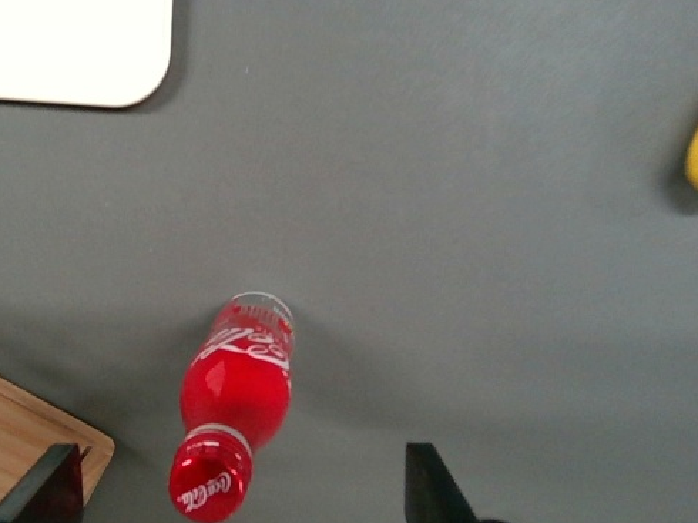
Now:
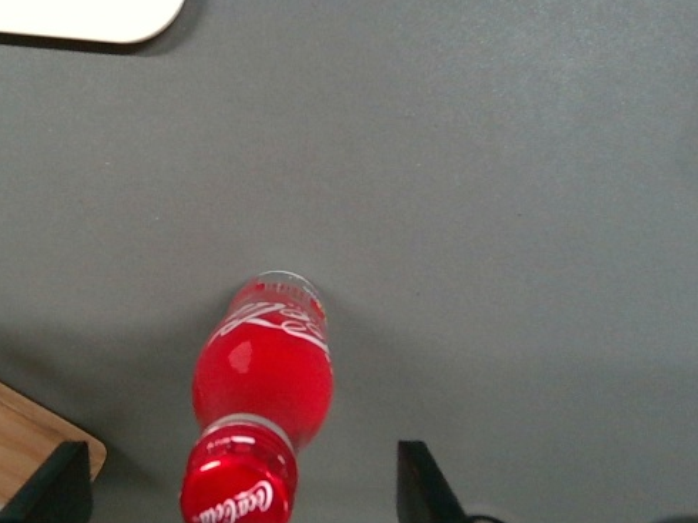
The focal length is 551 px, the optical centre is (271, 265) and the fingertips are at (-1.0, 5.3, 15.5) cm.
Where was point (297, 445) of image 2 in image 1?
[253, 446]
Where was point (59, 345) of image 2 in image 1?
[71, 357]
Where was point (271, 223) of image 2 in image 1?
[247, 252]
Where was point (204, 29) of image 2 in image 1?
[187, 91]
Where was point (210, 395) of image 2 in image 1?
[192, 407]
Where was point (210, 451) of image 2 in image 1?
[188, 451]
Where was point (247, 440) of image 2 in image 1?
[214, 444]
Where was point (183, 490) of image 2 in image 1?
[170, 479]
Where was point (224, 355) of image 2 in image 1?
[202, 375]
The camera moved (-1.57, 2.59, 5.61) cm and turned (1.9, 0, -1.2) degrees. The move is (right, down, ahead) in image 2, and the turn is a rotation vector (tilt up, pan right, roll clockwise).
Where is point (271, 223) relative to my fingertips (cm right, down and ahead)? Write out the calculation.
Match in image 1: (247, 252)
Lens distortion: small
Without the rotation = (247, 252) rotated by (-1.9, 0, 1.2) degrees = (247, 270)
Shift in y = 270 - 223 = 47 px
Pixels from centre = 270 - 265 = 5 px
Depth = (focal length * move down - pixels from centre * move ahead) / shift = (551 * 2.59 - 5 * 5.61) / 47 = (1427.09 - 28.05) / 47 = 1399.04 / 47 = 29.8 cm
Right of the camera = (x - centre x) * depth / focal length = (271 - 271) * 29.8 / 551 = 0.0 cm
Down from the camera = (y - centre y) * depth / focal length = (223 - 265) * 29.8 / 551 = -2.3 cm
Offset = (right, down, depth) - fingertips = (0.0, -2.3, 29.8) - (-1.0, 5.3, 15.5) = (1.0, -7.6, 14.3) cm
Between the fingers? no
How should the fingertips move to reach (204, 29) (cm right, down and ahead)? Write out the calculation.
Match in image 1: (187, 91)
Lens distortion: small
Without the rotation = (187, 91) rotated by (-1.9, 0, 1.2) degrees = (191, 109)
Shift in y = 109 - 29 = 80 px
Pixels from centre = 109 - 265 = -156 px
Depth = (focal length * move down - pixels from centre * move ahead) / shift = (551 * 2.59 - (-156) * 5.61) / 80 = (1427.09 - (-875.16)) / 80 = 2302.25 / 80 = 28.8 cm
Right of the camera: about -3.5 cm
Down from the camera: about -12.5 cm
Offset = (right, down, depth) - fingertips = (-3.5, -12.5, 28.8) - (-1.0, 5.3, 15.5) = (-2.5, -17.8, 13.3) cm
Between the fingers? no
